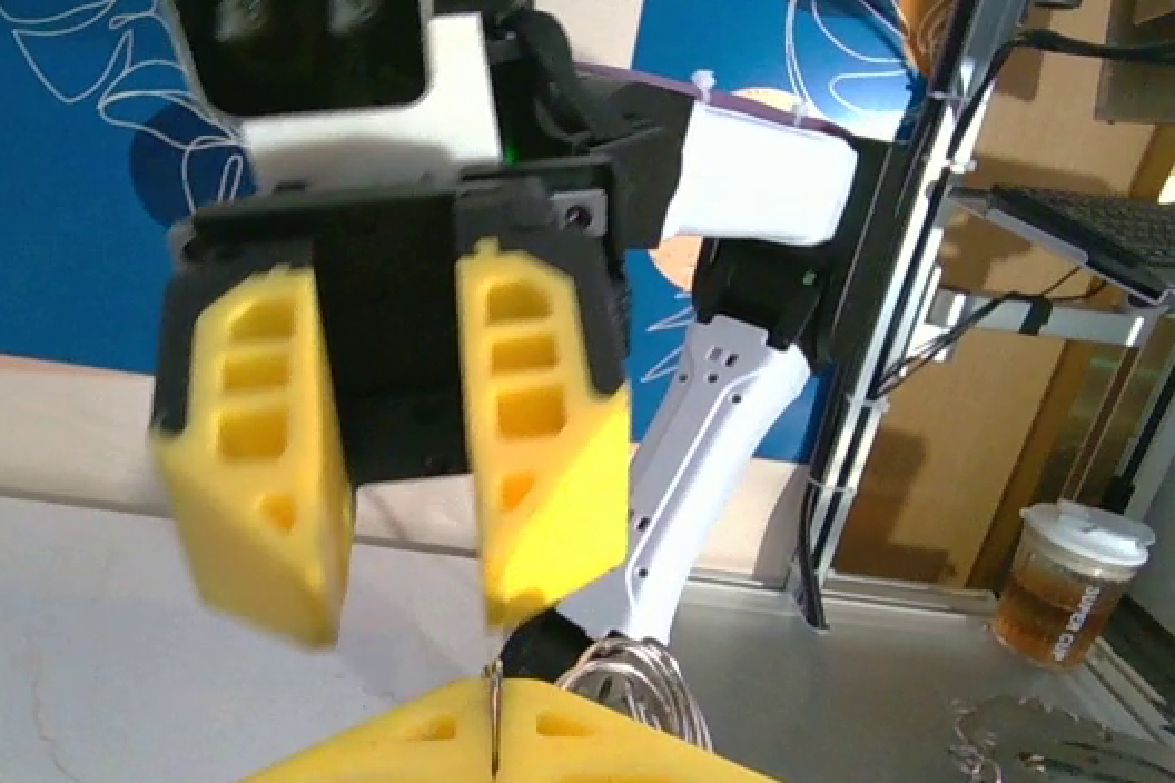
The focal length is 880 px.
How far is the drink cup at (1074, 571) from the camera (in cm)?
78.7
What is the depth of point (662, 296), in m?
0.740
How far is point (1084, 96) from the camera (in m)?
0.876
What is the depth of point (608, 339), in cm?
14.2
